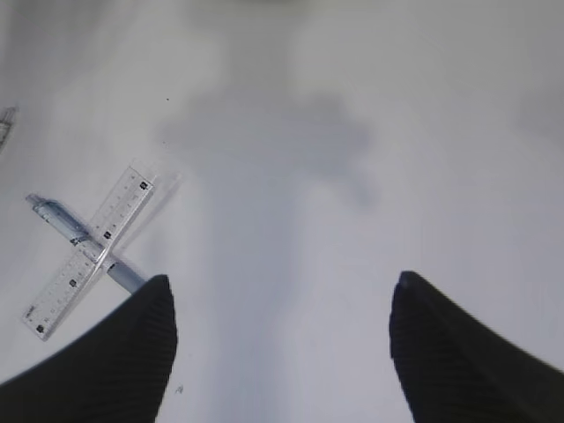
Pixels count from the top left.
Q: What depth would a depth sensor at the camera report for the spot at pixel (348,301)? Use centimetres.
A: ~33.0 centimeters
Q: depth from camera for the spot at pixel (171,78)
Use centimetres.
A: ~36.0 centimeters
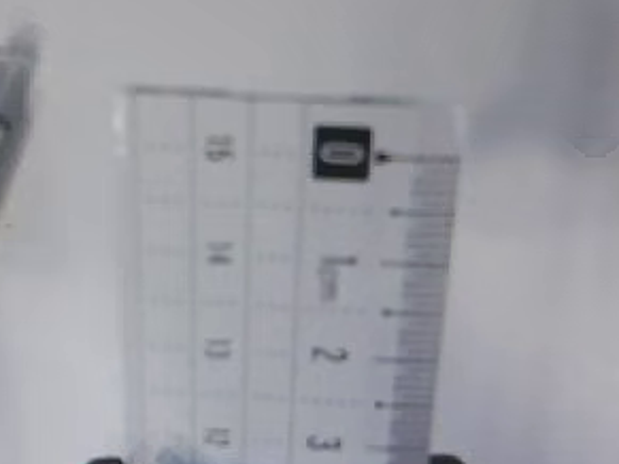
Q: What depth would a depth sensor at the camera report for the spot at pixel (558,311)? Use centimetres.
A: ~18.0 centimeters
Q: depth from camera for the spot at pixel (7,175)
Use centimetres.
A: ~18.5 centimeters
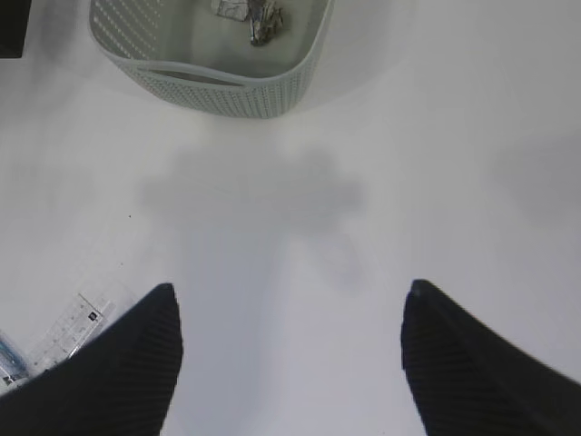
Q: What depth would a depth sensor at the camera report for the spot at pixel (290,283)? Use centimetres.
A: ~32.8 centimeters
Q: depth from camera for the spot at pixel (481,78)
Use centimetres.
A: ~35.8 centimeters
